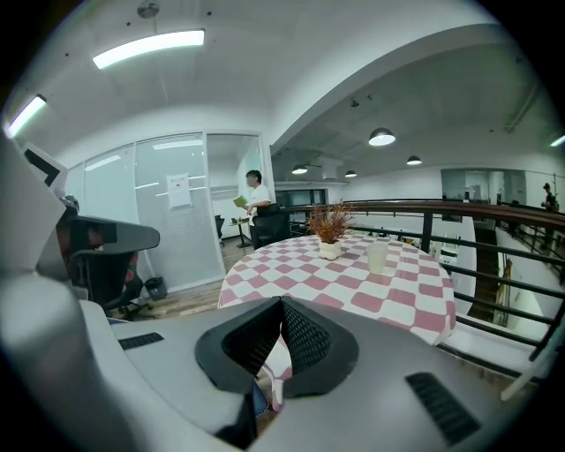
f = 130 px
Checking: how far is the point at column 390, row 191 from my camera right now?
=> The camera's distance to the point at column 390, row 191 comes out to 4.56 meters.
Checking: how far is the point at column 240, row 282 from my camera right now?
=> The camera's distance to the point at column 240, row 282 comes out to 0.50 meters.
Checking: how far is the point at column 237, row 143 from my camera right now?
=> The camera's distance to the point at column 237, row 143 comes out to 2.17 meters.
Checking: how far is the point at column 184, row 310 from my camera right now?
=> The camera's distance to the point at column 184, row 310 comes out to 1.29 meters.
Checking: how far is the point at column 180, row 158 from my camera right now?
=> The camera's distance to the point at column 180, row 158 comes out to 1.57 meters.
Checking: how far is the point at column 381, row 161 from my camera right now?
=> The camera's distance to the point at column 381, row 161 comes out to 4.38 meters.
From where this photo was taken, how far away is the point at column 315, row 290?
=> Along the camera's viewing axis, the point at column 315, row 290 is 0.41 meters out.
